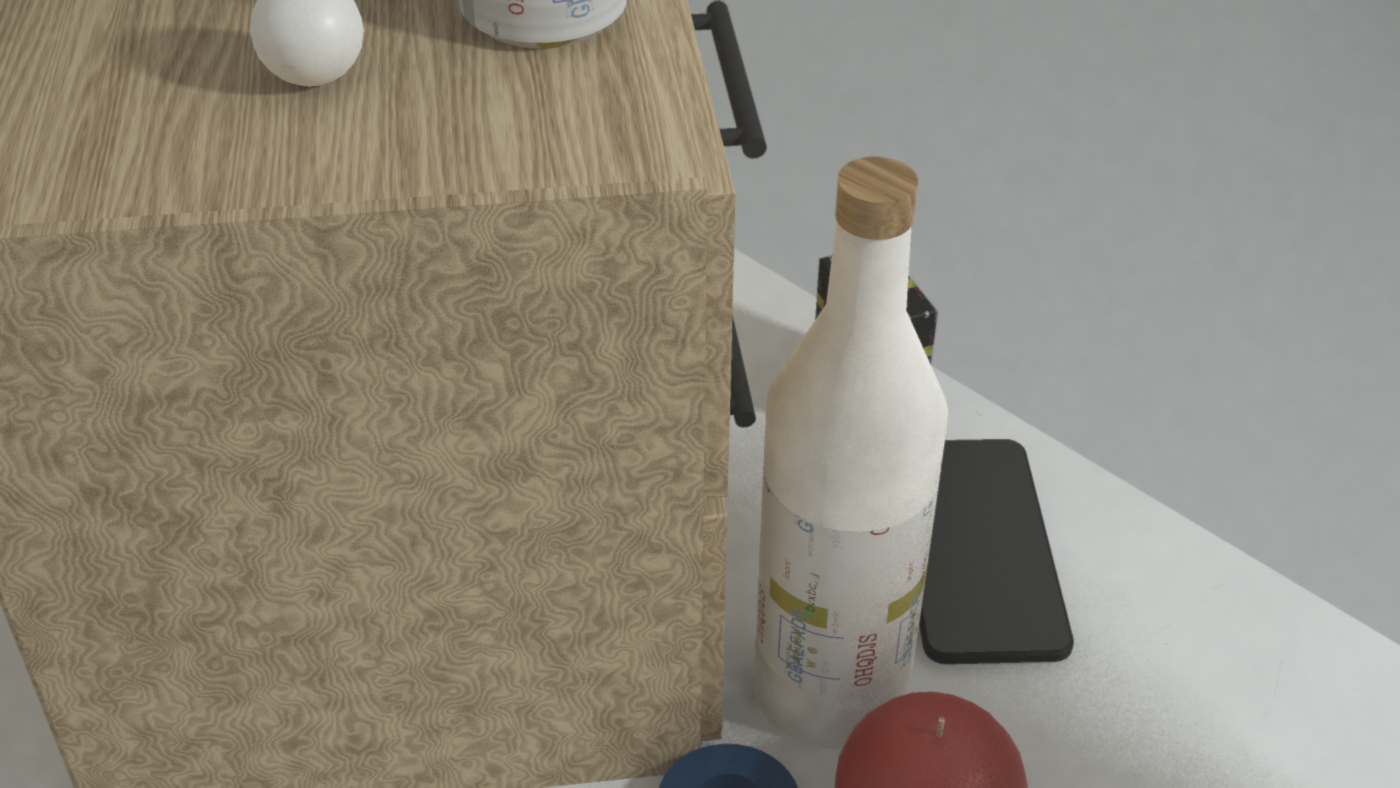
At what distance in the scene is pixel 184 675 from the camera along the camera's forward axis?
716mm

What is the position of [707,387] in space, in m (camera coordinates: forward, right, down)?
(0.660, 0.003, -0.002)

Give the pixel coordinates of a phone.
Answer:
(991, 563)

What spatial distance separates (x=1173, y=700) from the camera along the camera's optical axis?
84.0 cm

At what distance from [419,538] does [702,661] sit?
157mm

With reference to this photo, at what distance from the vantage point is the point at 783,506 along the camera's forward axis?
2.389 feet

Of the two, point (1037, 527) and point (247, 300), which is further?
point (1037, 527)

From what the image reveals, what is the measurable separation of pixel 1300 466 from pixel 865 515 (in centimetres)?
133.7

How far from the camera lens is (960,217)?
7.375 feet

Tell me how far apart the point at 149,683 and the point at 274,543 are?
99mm

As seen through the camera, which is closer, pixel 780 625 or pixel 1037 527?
pixel 780 625

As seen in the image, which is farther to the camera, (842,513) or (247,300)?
(842,513)

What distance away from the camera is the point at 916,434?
69.6 centimetres

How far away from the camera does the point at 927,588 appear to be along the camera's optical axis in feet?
2.89

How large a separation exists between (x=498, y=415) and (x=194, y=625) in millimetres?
164

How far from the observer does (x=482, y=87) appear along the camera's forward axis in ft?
2.08

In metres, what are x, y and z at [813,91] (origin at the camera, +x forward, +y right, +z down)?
(2.472, 0.163, -0.434)

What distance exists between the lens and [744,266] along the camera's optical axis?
1.09 metres
